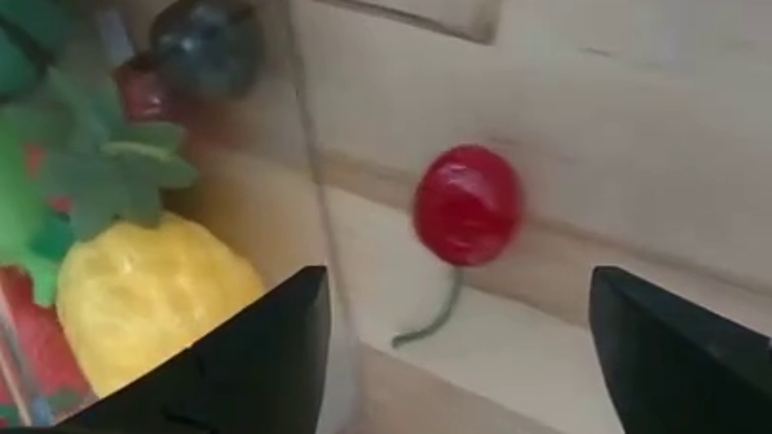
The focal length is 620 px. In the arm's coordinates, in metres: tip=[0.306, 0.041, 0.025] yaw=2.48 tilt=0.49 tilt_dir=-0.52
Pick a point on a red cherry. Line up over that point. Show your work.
Red cherry: pixel (469, 203)
Spot straight below the gripper: (536, 221)
Offset right in the picture ≈ -0.010 m
Offset up in the picture ≈ 0.008 m
Picture right, in the arm's axes = (cos(yaw), sin(yaw)) = (cos(2.48), sin(2.48)) = (-0.789, 0.614)
Picture up, in the arm's axes = (-sin(yaw), cos(yaw)) = (-0.614, -0.789)
Move = offset right · picture right + offset up · picture up = -0.010 · (-0.789, 0.614) + 0.008 · (-0.614, -0.789) = (0.003, -0.012) m
Goal = tip + move = (0.306, 0.041) + (0.003, -0.012) = (0.309, 0.029) m
Distance to move = √(0.003² + (-0.012)²) = 0.012 m
Already lined up (within 0.02 m)? 0.012 < 0.02, so yes
